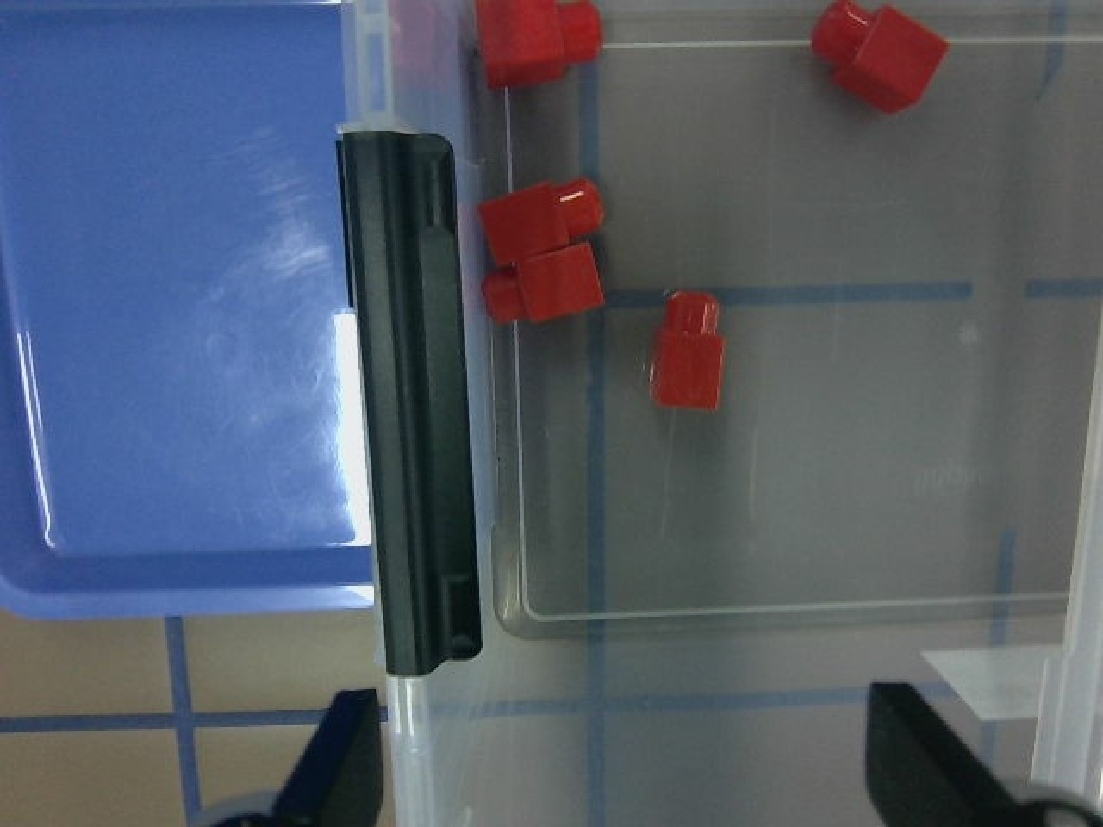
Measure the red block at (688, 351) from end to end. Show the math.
Physical size ≈ 5.7 cm
Opposite edges: (683, 407), (694, 294)
Apparent size = sqrt((694 - 683)^2 + (407 - 294)^2) = 114 px
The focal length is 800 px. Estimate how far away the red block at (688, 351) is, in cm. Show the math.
Depth = focal length * physical size / apparent size = 800 * 5.7 / 114 = 40.0 cm
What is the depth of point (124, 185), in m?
0.41
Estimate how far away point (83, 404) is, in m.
0.43
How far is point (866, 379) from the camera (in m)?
0.44
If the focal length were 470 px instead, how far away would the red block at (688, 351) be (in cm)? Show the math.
Depth = focal length * physical size / apparent size = 470 * 5.7 / 114 = 23.5 cm
